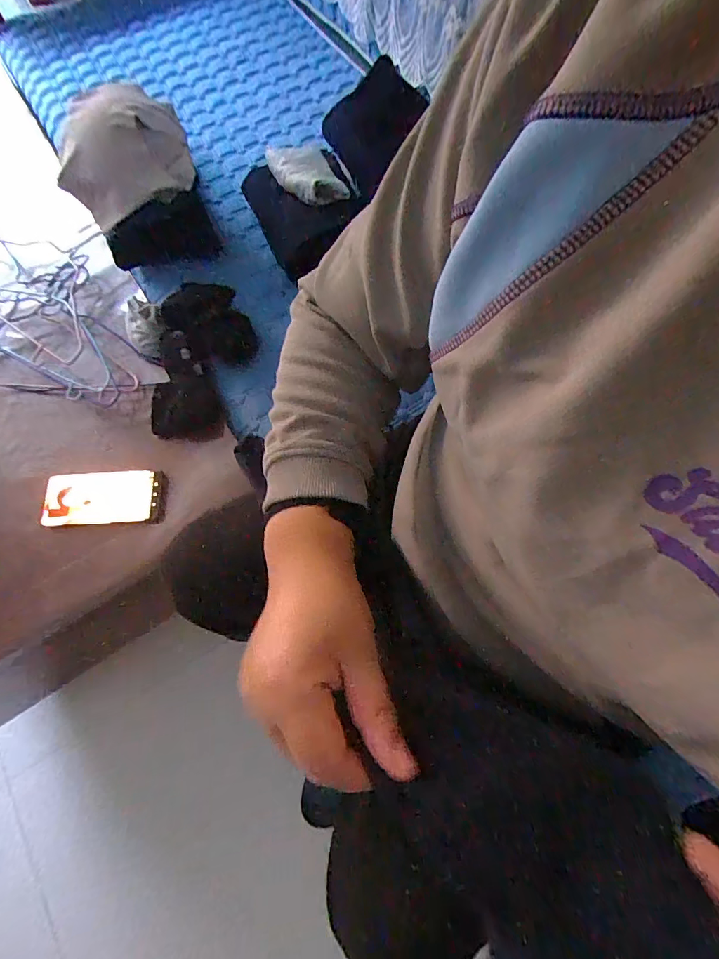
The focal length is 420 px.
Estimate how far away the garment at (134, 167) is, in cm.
63.3
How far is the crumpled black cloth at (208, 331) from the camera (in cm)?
63.9
